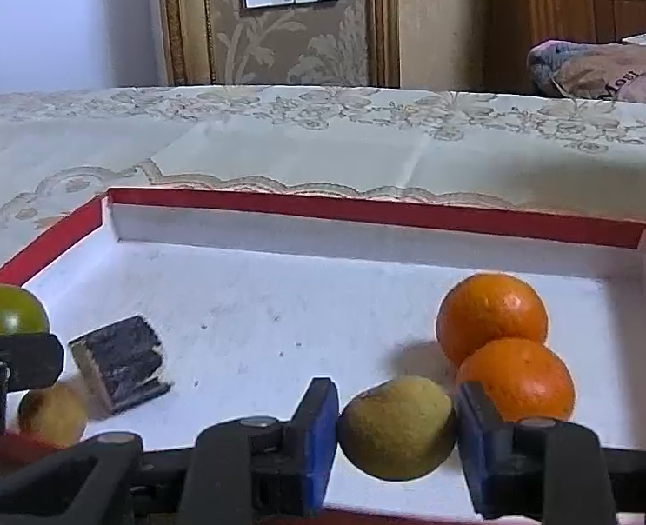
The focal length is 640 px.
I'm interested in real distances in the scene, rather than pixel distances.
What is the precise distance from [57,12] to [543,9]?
884 millimetres

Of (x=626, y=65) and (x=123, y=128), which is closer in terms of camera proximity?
(x=123, y=128)

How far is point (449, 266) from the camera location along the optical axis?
343 mm

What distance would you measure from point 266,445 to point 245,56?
100.6 centimetres

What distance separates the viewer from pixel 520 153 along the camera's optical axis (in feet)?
1.60

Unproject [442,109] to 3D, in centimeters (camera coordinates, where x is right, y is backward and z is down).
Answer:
(11.3, -60.4, -14.7)

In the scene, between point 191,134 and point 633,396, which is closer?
point 633,396

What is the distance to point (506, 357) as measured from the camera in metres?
0.22

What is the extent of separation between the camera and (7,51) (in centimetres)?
92.8

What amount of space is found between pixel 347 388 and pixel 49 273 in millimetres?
186

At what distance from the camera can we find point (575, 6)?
116.5 cm

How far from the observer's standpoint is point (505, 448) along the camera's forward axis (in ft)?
0.33

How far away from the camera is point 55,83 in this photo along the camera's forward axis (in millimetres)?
992

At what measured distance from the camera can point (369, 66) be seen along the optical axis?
1.14 m

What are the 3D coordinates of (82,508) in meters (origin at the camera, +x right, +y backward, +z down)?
(-0.030, -0.072, 0.030)

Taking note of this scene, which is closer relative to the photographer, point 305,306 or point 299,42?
point 305,306

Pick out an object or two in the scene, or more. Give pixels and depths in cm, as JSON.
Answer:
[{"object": "yellowish-brown fruit", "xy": [398, 430], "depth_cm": 12.6}, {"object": "dark block", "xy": [122, 363], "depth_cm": 24.4}]

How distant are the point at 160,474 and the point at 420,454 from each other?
0.06m
